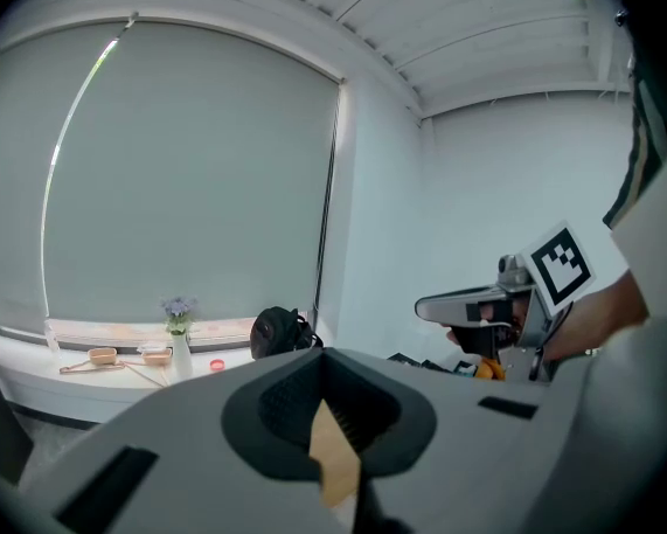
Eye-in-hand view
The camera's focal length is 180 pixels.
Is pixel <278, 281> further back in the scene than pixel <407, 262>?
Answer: No.
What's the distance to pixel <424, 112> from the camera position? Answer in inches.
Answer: 58.8 inches.
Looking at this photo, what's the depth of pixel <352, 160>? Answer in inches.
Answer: 42.6 inches.
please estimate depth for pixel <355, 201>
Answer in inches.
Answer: 43.2 inches.
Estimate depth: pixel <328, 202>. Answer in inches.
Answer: 49.0 inches.
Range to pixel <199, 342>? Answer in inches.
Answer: 34.6 inches.
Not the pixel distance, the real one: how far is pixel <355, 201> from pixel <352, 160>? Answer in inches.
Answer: 11.6 inches.
